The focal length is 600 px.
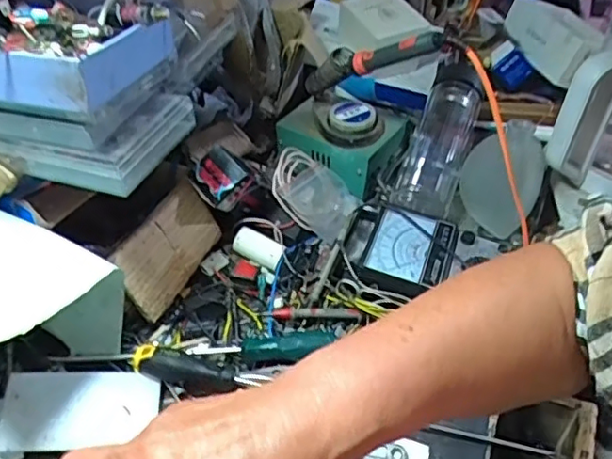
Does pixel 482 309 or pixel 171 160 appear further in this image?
pixel 171 160

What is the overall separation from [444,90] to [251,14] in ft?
0.855

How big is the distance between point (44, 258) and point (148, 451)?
27.5 cm

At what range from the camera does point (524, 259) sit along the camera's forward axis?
0.355 metres

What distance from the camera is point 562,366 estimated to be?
335mm

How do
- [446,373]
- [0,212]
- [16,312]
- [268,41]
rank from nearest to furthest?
[446,373] < [16,312] < [0,212] < [268,41]

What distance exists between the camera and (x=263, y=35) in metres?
0.782

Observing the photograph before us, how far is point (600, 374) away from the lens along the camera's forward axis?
1.038 feet

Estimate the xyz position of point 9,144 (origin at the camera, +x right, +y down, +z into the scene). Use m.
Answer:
(-0.240, -0.069, 0.487)

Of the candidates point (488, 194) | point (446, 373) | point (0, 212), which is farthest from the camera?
point (488, 194)

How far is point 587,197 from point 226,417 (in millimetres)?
563

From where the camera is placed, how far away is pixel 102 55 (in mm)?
427

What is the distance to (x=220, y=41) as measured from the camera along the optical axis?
1.900 feet

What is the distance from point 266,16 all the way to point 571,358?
60.4 centimetres

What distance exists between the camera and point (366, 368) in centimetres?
29.8

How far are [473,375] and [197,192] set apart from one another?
0.395m

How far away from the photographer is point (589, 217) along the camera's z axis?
345 millimetres

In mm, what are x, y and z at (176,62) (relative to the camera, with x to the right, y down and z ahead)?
(-118, -152, 546)

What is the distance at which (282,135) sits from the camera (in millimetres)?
759

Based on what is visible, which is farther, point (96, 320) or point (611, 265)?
point (96, 320)

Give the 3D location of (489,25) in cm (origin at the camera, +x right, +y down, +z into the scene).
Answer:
(26.8, -29.9, 87.9)

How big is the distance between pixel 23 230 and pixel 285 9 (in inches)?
18.15

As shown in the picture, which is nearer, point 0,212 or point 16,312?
point 16,312
